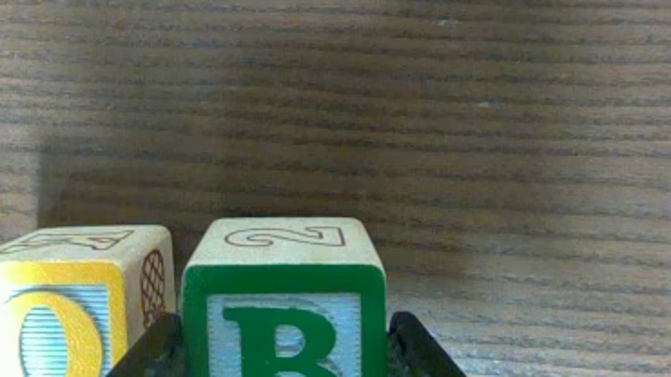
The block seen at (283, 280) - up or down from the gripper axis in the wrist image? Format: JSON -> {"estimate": "up"}
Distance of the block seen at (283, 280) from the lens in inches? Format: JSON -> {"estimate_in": 3}
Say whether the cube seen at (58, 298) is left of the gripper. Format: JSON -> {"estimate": true}
